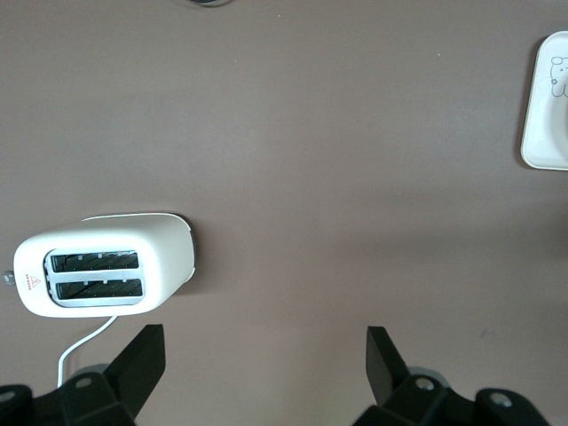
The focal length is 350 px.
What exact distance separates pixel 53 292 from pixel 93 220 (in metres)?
0.146

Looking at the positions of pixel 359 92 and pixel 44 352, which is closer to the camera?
pixel 359 92

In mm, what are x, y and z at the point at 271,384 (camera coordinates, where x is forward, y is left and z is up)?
(673, 31, -330)

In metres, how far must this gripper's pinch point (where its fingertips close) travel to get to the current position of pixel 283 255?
0.471

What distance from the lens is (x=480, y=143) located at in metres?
0.595

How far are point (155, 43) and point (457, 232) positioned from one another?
62.8 cm

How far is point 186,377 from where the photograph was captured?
677 mm

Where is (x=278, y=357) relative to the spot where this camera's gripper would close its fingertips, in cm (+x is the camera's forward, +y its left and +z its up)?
(50.0, 0.6, -21.0)

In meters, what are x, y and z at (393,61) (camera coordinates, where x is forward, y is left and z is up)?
(0.581, -0.181, 0.264)

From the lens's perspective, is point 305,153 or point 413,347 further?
point 413,347

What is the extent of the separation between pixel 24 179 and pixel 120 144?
197 mm

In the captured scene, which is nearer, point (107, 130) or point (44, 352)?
point (107, 130)

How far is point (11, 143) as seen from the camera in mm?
623

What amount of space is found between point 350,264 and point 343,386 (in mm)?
245

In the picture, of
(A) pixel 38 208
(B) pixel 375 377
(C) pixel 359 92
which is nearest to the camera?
(B) pixel 375 377

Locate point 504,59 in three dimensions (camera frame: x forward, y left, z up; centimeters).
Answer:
(57.4, -36.7, 26.4)

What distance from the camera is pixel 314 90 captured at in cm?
59.2

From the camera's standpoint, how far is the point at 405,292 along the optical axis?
637 mm

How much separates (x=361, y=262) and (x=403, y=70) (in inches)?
13.45

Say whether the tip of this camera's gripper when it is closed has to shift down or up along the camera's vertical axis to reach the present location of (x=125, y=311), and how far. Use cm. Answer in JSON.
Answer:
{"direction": "down", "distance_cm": 7.8}

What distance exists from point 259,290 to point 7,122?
550 millimetres

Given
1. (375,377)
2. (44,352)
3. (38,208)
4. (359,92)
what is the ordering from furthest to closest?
(44,352)
(38,208)
(359,92)
(375,377)

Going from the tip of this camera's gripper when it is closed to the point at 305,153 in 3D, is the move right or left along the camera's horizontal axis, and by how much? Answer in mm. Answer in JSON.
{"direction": "right", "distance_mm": 44}

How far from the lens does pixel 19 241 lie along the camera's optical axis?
25.56 inches

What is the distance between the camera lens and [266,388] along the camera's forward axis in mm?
674

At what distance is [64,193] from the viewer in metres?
0.633

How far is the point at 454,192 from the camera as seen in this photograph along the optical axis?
23.93 inches
